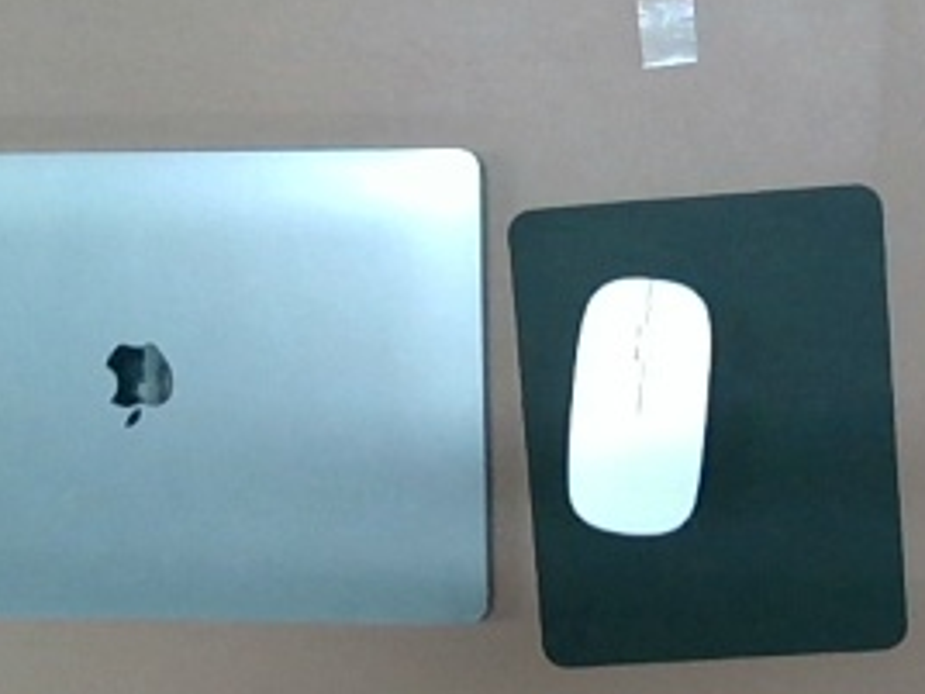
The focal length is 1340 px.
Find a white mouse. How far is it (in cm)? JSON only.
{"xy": [643, 326], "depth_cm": 57.7}
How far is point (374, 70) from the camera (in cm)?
58.9
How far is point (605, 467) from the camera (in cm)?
57.7
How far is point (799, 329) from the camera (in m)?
0.588
